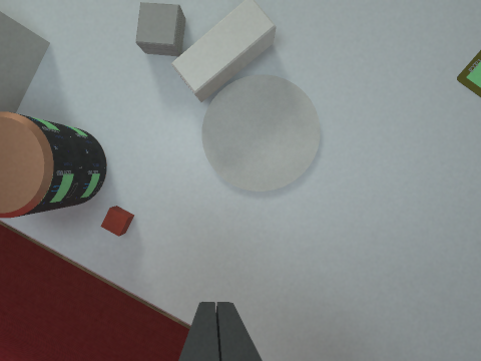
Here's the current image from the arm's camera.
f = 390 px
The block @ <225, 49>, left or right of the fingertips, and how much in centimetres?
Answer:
right 1.9 cm
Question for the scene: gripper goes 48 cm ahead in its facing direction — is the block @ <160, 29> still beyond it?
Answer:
no
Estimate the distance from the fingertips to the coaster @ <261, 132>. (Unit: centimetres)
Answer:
approx. 23.0 cm
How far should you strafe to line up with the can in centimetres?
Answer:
left 11.8 cm
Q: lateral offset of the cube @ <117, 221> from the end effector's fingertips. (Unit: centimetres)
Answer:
left 7.3 cm
